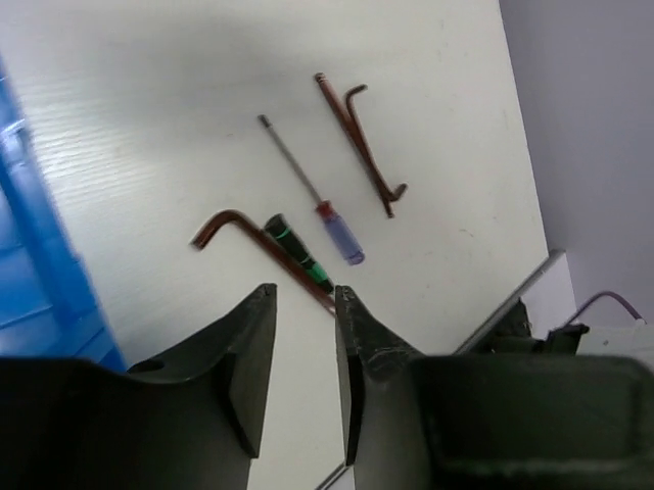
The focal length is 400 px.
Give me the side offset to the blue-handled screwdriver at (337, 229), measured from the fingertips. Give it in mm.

22 mm right.

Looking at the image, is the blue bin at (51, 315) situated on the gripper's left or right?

Going by the photo, left.

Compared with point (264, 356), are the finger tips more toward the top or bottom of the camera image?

The finger tips are nearer the top of the camera image than point (264, 356).

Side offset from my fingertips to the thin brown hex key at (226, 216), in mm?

Close to 73 mm left.

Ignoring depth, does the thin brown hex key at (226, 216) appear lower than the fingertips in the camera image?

No.

